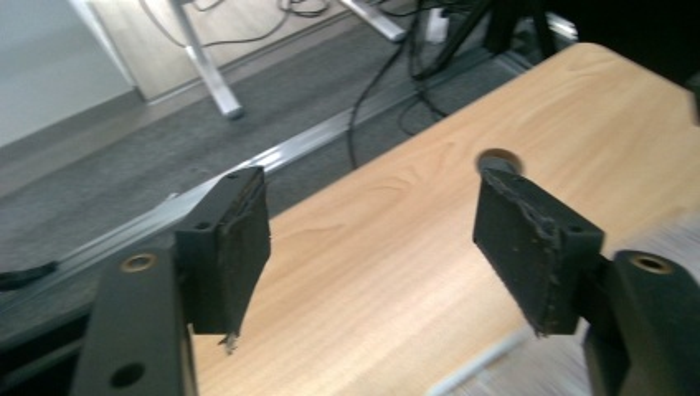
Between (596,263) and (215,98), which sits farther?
(215,98)

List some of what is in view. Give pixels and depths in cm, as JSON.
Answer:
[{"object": "aluminium rail", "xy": [281, 155], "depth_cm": 121.1}]

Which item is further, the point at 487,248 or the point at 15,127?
the point at 15,127

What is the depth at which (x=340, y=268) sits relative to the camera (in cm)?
32.7

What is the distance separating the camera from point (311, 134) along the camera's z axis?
4.124 ft

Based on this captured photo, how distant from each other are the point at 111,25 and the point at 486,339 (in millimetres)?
2089

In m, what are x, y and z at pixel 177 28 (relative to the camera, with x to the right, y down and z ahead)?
(-0.788, -0.774, 1.623)

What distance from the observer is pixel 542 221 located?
7.7 centimetres

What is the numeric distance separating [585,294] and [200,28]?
1.926m

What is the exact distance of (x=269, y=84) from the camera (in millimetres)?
1419

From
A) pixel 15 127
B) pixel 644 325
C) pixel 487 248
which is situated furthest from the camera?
pixel 15 127

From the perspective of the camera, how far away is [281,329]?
0.301 metres

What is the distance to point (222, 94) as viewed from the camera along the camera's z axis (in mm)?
1341

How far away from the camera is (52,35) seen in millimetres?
1076

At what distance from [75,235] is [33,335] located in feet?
4.262

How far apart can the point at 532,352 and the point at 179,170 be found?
118.7 cm

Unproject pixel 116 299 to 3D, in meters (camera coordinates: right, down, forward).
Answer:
(-0.040, 0.017, 0.061)

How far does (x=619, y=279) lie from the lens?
0.206 ft
